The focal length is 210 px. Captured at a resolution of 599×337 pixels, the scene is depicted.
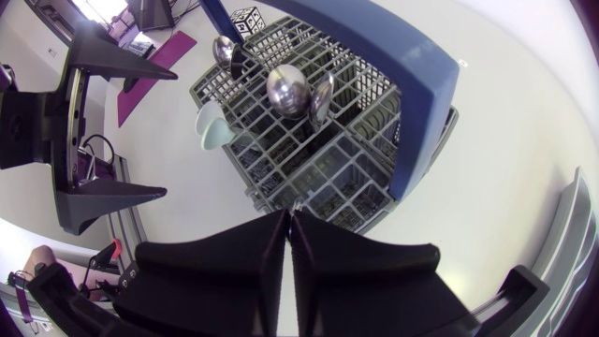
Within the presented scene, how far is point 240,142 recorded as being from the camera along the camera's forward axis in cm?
16.1

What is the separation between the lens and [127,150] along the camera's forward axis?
0.42 meters

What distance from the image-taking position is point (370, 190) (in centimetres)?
12.0

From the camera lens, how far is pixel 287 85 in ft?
0.40

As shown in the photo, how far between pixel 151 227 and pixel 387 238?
37.2 centimetres

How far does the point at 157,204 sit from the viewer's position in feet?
1.05

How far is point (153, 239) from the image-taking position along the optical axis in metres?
0.30

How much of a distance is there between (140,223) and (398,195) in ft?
1.35

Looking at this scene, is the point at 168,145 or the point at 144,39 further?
the point at 144,39

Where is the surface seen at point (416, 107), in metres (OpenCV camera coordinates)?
(0.033, -0.013, 0.047)

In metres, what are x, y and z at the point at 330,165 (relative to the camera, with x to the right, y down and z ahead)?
(0.025, 0.005, 0.132)

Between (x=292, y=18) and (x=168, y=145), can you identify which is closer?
(x=292, y=18)

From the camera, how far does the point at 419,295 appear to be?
0.104ft

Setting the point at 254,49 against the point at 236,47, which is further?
the point at 254,49

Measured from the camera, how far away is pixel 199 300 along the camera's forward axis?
3.1cm

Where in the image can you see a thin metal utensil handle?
[292, 214]

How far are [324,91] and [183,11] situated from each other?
103.7 centimetres

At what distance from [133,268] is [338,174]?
339mm
